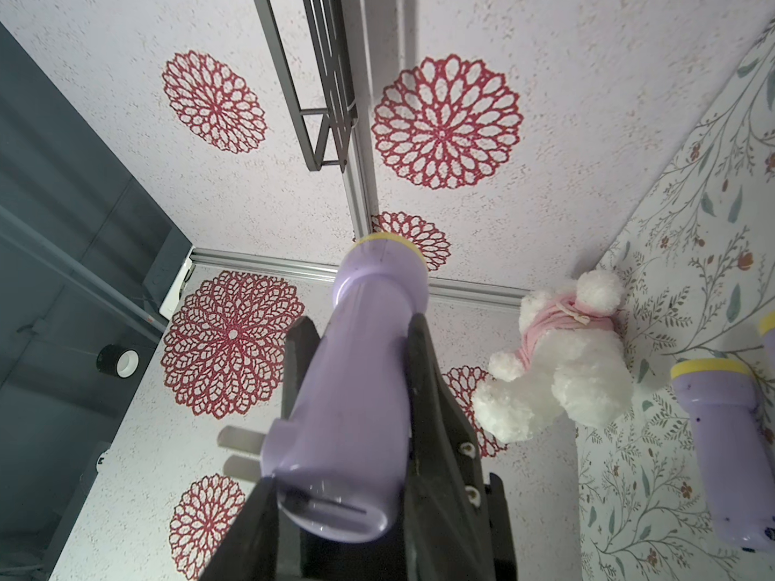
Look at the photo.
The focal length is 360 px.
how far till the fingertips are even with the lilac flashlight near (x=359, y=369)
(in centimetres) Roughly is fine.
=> 3 centimetres
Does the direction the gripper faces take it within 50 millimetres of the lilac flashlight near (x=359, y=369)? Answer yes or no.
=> yes
